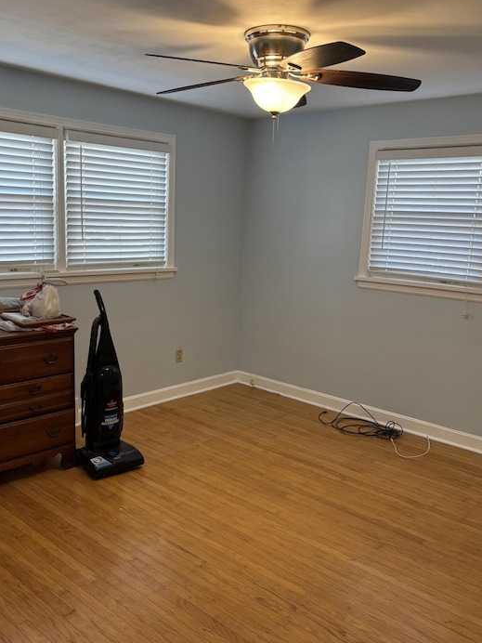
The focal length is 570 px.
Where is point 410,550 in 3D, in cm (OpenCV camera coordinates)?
(84, 114, 284)

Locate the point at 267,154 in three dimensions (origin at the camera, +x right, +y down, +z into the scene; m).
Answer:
(0.24, -1.47, 5.12)

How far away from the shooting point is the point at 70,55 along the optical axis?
317 centimetres

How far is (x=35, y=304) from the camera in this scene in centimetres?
341

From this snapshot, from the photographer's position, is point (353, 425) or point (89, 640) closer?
point (89, 640)

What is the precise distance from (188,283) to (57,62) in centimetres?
208

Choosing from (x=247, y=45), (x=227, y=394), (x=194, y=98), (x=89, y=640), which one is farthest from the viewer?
(x=227, y=394)

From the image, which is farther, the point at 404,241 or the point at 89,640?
the point at 404,241

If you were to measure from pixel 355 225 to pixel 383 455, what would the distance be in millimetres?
1810

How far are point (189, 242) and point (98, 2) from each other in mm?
2645

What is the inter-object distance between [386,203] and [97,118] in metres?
2.21

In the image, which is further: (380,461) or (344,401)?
(344,401)

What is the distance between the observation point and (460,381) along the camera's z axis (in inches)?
164

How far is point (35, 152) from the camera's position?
148 inches

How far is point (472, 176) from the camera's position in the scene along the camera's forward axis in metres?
3.99

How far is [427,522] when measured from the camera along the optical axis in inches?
123

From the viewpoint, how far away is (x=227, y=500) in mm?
3244

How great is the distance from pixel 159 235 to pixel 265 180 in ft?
3.77

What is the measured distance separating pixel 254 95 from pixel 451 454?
2816 mm

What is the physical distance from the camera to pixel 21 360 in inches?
127

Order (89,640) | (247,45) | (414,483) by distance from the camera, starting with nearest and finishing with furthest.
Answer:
(89,640)
(247,45)
(414,483)

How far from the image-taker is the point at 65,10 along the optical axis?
244 cm

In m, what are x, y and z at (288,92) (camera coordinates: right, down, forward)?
(0.20, -0.99, 2.52)
